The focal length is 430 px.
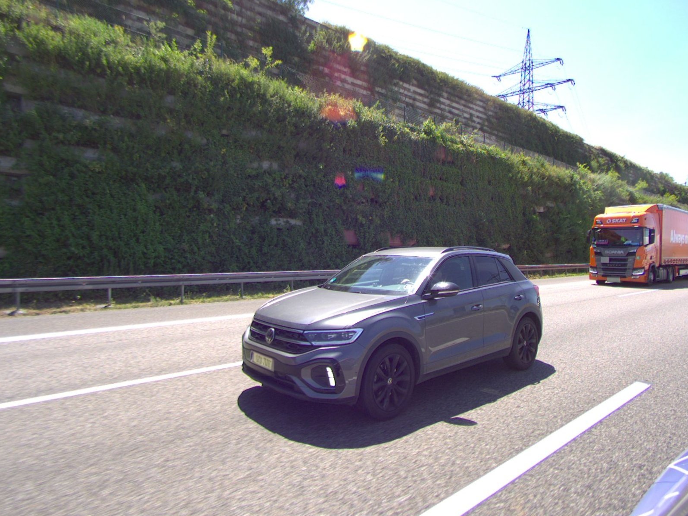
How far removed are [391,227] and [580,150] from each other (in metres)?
44.7

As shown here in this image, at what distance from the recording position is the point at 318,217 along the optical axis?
19.7 meters

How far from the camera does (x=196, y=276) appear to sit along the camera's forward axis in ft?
42.0

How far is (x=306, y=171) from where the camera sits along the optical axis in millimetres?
19828

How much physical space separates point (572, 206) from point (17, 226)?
40.3 meters

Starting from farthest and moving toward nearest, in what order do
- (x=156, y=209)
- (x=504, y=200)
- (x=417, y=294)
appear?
(x=504, y=200)
(x=156, y=209)
(x=417, y=294)

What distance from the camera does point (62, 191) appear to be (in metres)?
13.1

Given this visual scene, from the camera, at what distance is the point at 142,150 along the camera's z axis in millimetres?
15116

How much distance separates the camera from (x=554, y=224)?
36632 mm

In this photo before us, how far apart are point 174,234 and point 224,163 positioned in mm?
3683

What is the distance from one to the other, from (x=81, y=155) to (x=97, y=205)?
1.75 meters

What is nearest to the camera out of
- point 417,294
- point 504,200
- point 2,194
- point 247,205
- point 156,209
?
point 417,294

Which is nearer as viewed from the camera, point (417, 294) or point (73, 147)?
point (417, 294)

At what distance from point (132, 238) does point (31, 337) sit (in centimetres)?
726

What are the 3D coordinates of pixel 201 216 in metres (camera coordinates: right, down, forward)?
(-5.39, -1.50, 16.13)

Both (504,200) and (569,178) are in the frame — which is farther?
(569,178)

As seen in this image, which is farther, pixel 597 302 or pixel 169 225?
pixel 169 225

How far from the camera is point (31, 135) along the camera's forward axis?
12942 millimetres

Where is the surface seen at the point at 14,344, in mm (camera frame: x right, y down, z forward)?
(-5266, 1324, 6788)

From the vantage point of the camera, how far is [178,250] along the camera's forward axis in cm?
1500

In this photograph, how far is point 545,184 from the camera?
36.3 meters

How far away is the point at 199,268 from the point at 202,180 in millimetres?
3228

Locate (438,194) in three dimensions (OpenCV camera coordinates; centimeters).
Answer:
(585, -380, 2663)
